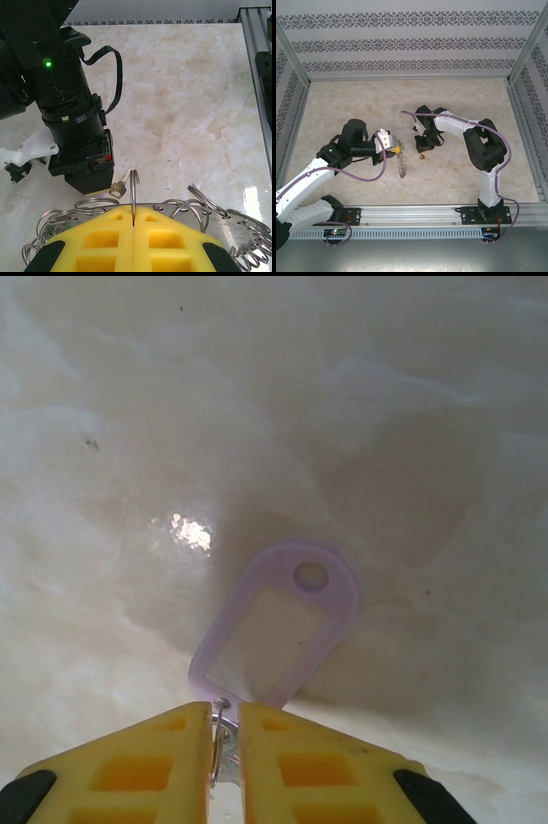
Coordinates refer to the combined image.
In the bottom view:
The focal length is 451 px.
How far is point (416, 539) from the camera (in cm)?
7.4
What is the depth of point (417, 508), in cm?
7.2
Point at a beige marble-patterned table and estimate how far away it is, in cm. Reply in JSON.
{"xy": [29, 505], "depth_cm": 9.6}
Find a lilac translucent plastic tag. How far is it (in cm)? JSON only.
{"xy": [281, 632], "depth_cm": 9.1}
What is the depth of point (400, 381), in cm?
6.5
